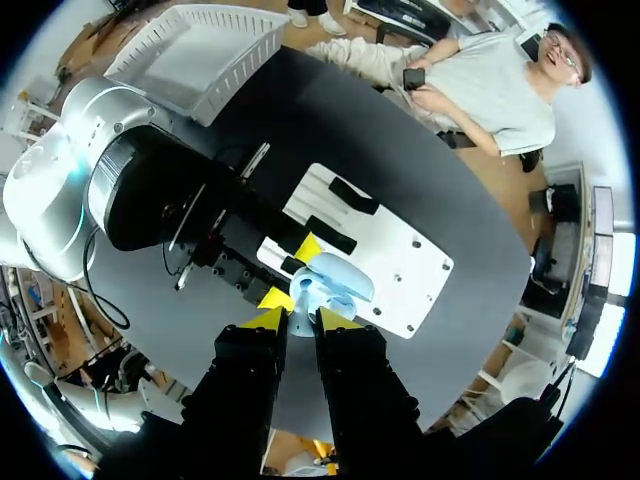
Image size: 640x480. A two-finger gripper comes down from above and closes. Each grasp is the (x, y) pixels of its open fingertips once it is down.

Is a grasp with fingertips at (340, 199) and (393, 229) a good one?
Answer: No

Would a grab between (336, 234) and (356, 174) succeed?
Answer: No

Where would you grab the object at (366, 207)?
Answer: [[341, 210], [357, 186]]

